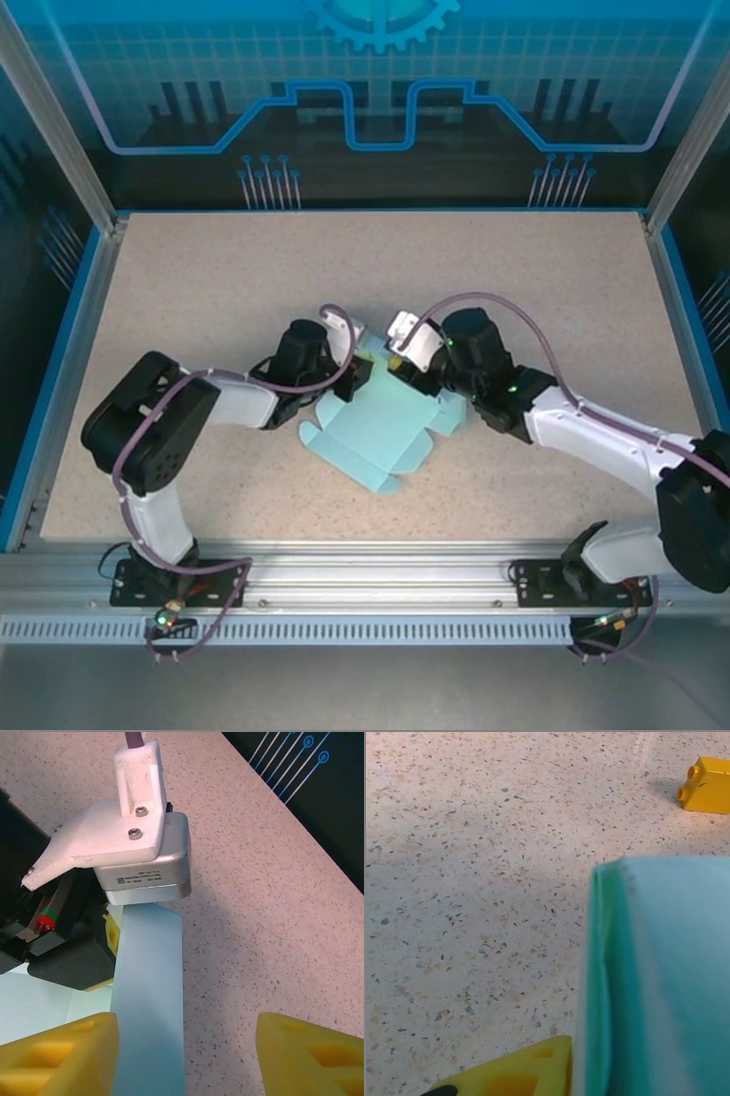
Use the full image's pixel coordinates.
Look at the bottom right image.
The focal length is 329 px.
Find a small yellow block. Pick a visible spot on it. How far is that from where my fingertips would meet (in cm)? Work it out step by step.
Where the fingertips would meet: pixel (583, 1053), depth ≈ 9.3 cm
Small yellow block: pixel (717, 784), depth ≈ 21.5 cm
Ahead = object depth - fingertip depth = 21.5 - 9.3 = 12.2 cm
Right of the fingertips ≈ 9.0 cm
Down from the fingertips ≈ -13.3 cm
Straight-line distance = √(ahead² + right² + down²) = √(12.2² + 9.0² + (-13.3)²) = 20.2 cm
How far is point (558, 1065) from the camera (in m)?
0.072
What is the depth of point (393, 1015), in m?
0.128
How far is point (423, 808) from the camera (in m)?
0.184
